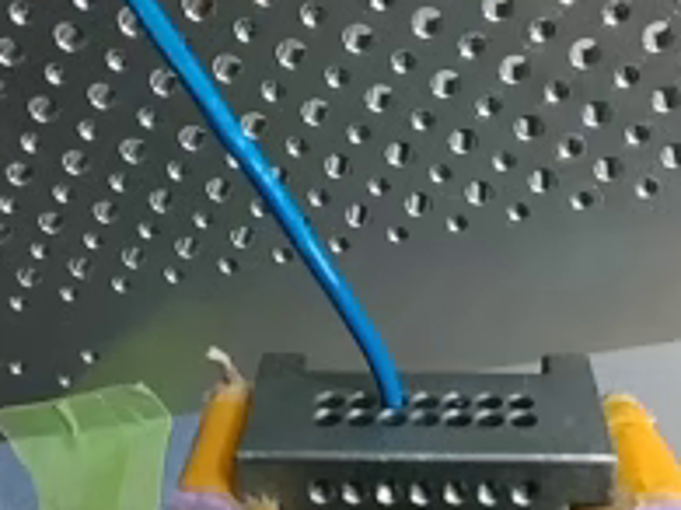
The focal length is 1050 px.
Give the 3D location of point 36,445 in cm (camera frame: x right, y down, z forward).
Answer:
(-12.2, 7.7, 43.4)

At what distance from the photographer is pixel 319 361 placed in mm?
385

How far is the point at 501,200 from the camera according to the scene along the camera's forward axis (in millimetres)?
327

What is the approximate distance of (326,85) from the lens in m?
0.31

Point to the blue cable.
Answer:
(193, 85)

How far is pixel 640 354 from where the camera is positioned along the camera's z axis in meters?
0.38

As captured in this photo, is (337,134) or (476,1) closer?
(476,1)

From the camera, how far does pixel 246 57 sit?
30.5 cm

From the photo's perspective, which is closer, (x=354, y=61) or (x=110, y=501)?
(x=354, y=61)

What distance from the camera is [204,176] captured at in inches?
13.18

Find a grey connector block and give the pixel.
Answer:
(410, 427)

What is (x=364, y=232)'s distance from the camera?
0.34m

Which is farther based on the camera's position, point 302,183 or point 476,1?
point 302,183

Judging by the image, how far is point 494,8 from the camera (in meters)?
0.29

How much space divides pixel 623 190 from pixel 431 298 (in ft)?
0.25

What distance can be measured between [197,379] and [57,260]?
70 millimetres

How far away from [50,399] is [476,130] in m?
0.21

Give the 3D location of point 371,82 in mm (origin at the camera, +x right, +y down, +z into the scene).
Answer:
(9, -50, 305)

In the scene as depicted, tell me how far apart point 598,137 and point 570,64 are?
0.087ft
